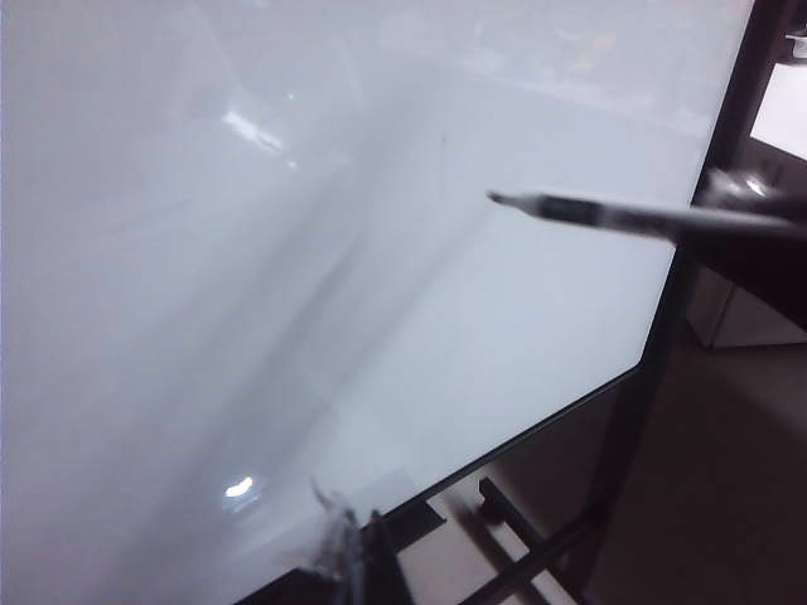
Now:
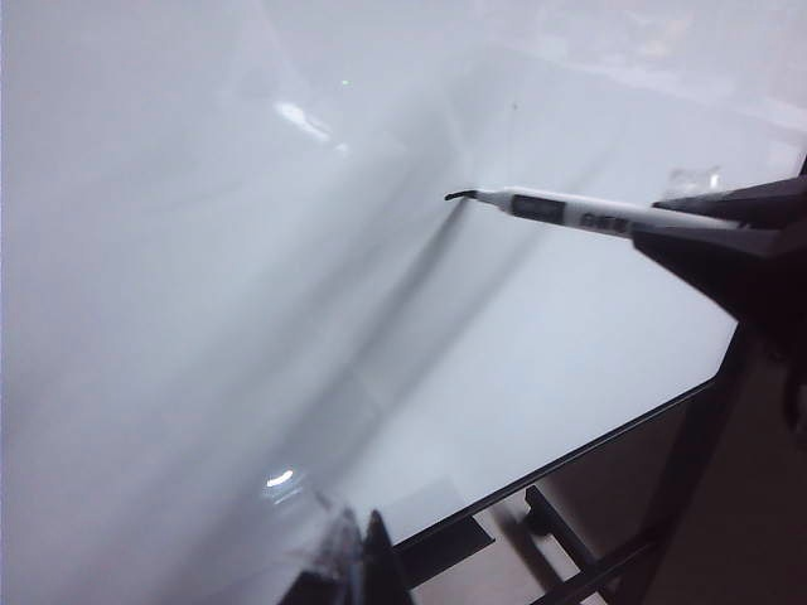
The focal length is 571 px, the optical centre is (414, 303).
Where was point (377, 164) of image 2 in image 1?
[322, 173]
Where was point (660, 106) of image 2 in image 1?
[574, 117]
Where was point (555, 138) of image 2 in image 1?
[483, 146]
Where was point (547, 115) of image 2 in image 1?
[475, 126]
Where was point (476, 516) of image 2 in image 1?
[429, 501]
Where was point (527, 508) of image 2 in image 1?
[481, 499]
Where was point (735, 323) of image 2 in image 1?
[653, 313]
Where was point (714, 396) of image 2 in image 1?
[641, 378]
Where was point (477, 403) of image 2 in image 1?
[424, 393]
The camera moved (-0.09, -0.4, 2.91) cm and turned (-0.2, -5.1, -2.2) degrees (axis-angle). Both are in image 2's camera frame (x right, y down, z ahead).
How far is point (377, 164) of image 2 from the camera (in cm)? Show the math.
Match in image 1: (322, 173)
Lens distortion: small
Corrected for the turn = (322, 173) rotated by (0.2, 5.1, 2.2) degrees = (379, 170)
Parallax in y = 170 - 164 = 6 px, too small to triangulate
Depth ≈ 27.1 cm
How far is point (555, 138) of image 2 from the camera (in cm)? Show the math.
Match in image 1: (483, 146)
Lens distortion: small
Corrected for the turn = (483, 146) rotated by (0.2, 5.1, 2.2) degrees = (542, 145)
Parallax in x = 542 - 555 = -13 px
Pixels from centre = 542 - 414 = 128 px
Depth = (focal length × move right - pixels from centre × move ahead) / parallax = (571 × (-0.09) - 128 × 2.91) / (-13) = (-51.39 - 372.48) / (-13) = -423.87 / (-13) = 32.6 cm
